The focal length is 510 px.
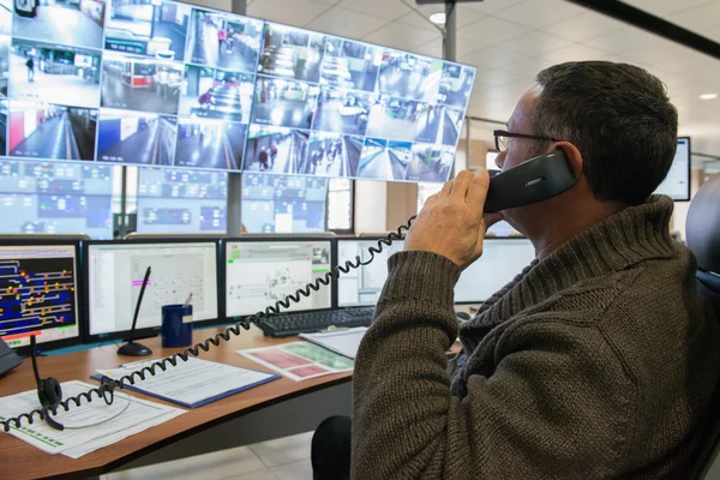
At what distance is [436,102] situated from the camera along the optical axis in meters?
3.05

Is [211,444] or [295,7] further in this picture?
[295,7]

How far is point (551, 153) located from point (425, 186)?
2.66m

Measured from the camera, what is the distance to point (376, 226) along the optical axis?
6.30 m

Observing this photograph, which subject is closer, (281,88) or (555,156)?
(555,156)

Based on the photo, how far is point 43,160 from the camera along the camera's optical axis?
207 centimetres

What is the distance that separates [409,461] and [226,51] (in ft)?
7.10

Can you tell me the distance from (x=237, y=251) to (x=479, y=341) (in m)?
1.17

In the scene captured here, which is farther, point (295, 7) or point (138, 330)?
point (295, 7)

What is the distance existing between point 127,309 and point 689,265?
5.00ft

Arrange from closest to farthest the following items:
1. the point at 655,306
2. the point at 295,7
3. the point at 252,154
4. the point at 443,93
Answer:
the point at 655,306
the point at 252,154
the point at 443,93
the point at 295,7

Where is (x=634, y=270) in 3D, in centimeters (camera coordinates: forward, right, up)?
(75, 41, -5)

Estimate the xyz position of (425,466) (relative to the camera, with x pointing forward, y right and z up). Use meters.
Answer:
(0.65, 0.08, -0.29)

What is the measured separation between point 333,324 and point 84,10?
1.62m

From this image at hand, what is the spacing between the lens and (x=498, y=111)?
7219 millimetres

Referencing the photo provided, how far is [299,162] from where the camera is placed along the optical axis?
2.68 m

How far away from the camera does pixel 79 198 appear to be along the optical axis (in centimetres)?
467

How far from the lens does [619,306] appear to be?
69 centimetres

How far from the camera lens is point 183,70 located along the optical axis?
2287mm

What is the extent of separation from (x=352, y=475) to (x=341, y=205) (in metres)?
5.72

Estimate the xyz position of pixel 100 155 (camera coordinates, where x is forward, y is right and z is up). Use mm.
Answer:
(2186, -1119, 364)

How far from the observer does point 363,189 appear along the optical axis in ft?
21.6

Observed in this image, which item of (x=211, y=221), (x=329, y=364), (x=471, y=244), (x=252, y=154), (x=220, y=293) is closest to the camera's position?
(x=471, y=244)
